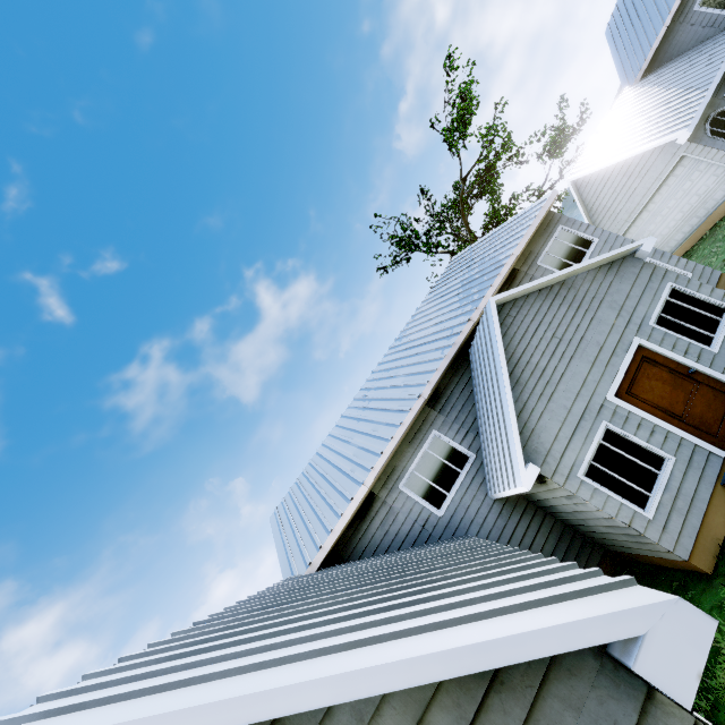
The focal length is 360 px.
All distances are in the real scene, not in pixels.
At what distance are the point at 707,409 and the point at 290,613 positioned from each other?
8.80 metres

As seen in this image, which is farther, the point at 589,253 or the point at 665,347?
the point at 589,253

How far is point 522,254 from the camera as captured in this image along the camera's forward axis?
42.5 ft

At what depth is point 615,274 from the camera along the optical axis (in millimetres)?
8891

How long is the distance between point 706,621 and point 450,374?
31.3 feet

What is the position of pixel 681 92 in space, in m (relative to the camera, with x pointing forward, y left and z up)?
(16.05, -14.12, 11.96)

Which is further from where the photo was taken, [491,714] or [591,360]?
[591,360]

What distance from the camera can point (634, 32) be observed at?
1967 centimetres

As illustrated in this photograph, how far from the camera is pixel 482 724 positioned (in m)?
2.22

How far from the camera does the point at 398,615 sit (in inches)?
117

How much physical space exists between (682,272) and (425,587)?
1387cm

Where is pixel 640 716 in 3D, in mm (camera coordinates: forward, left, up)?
(2139, -1641, -2089)

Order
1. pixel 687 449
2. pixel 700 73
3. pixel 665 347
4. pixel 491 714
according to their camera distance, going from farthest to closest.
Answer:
pixel 700 73 → pixel 665 347 → pixel 687 449 → pixel 491 714

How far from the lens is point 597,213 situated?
19000mm

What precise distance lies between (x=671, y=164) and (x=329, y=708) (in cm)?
2152

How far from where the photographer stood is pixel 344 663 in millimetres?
2303

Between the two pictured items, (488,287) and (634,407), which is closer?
(634,407)

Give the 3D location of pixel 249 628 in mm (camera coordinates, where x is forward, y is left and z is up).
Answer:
(3873, 1204, -2838)

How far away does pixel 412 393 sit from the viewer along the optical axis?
1112 centimetres

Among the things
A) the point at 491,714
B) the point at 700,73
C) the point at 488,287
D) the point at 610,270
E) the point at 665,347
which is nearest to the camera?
the point at 491,714

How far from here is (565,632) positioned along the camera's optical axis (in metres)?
2.11

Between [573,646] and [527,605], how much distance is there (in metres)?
0.45

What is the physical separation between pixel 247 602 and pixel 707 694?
279 inches
